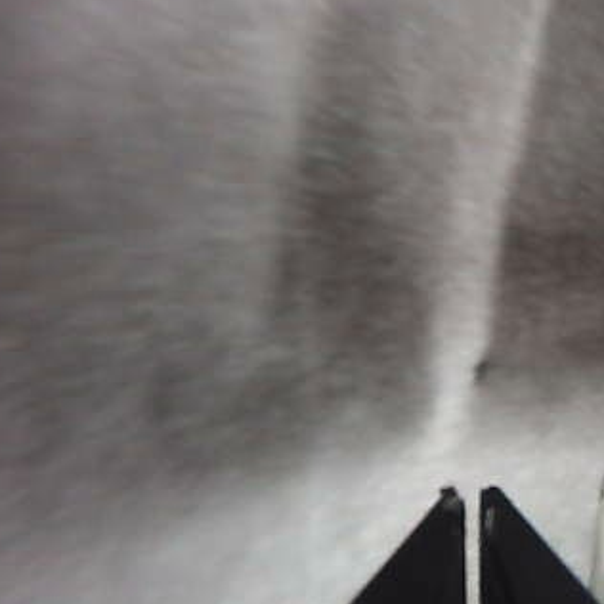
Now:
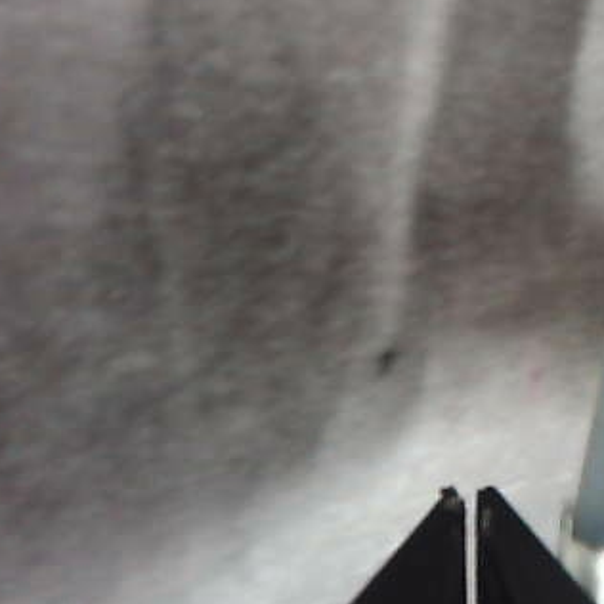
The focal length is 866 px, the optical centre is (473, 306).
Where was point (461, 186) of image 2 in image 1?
[547, 222]
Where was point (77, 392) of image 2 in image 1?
[227, 375]
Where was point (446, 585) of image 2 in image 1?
on the gripper
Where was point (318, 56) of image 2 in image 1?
[424, 110]
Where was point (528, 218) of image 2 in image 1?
out of view
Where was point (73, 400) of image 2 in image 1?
[224, 381]
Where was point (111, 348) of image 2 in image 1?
[254, 341]
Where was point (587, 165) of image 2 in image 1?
out of view
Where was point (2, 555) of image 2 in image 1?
[164, 504]
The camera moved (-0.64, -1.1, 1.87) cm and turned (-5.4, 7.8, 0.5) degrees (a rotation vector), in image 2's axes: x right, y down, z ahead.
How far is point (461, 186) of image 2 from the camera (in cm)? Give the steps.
Same point in image 1: (547, 222)
Lens distortion: small
Corrected for the turn = (547, 222) rotated by (5.4, -7.8, -0.5) degrees = (428, 139)
Disparity in y = 139 - 186 = -47 px
Pixels from centre = 139 - 306 = -167 px
Depth = (focal length × move down - pixels from centre × move ahead) / disparity = (866 × (-1.1) - (-167) × 1.87) / (-47) = (-952.6 - (-312.29)) / (-47) = -640.31 / (-47) = 13.6 cm
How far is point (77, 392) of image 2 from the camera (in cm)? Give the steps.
Same point in image 1: (227, 375)
Lens distortion: small
Corrected for the turn = (227, 375) rotated by (5.4, -7.8, -0.5) degrees = (95, 297)
Disparity in y = 297 - 392 = -95 px
Pixels from centre = 297 - 306 = -9 px
Depth = (focal length × move down - pixels from centre × move ahead) / disparity = (866 × (-1.1) - (-9) × 1.87) / (-95) = (-952.6 - (-16.83)) / (-95) = -935.77 / (-95) = 9.9 cm
